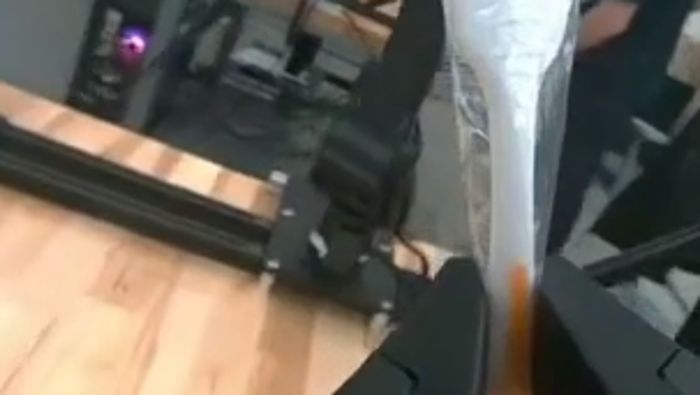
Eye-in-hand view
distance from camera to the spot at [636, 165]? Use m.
~2.49 m
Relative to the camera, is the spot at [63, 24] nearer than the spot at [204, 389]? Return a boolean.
false
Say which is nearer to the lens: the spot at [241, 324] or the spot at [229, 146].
the spot at [241, 324]
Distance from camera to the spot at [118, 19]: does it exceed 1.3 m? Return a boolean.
true
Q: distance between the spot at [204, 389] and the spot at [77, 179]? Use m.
~0.25 m
